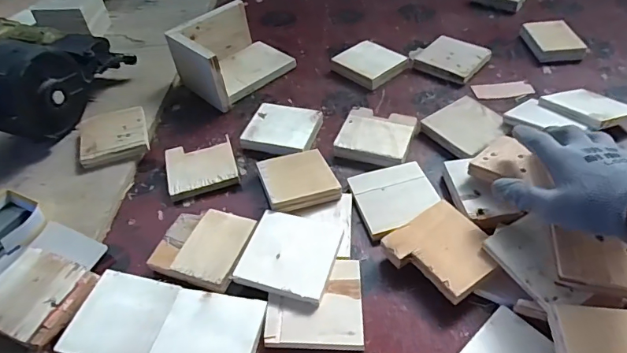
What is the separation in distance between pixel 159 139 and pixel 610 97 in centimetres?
63.9

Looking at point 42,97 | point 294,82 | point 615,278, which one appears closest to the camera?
point 615,278

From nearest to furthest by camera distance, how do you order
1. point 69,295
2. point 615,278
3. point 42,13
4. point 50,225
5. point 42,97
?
point 615,278, point 69,295, point 50,225, point 42,97, point 42,13

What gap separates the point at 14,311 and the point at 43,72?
31.8 cm

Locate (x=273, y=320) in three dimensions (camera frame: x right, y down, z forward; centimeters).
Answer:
(-3.7, 13.4, 42.2)

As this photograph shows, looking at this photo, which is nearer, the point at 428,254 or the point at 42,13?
the point at 428,254

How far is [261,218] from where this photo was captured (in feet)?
1.631

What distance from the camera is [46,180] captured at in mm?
586

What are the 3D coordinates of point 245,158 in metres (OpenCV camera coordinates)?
(-0.091, -0.024, 0.600)

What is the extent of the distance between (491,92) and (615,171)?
320mm

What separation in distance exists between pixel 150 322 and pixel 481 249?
325 mm

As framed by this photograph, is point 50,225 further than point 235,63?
No

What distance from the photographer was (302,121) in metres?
0.613

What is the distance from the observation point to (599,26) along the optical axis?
766 mm

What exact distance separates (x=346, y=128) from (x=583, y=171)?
28.8 centimetres

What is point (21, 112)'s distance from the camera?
56.6 cm

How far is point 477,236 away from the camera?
452 mm

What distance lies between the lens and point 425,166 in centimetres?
56.1

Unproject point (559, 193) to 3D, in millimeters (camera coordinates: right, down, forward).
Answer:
(211, 15, 386)

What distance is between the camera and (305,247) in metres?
0.464

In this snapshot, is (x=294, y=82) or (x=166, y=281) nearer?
(x=166, y=281)

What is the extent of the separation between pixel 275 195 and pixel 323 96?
0.788ft

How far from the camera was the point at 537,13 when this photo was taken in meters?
0.801
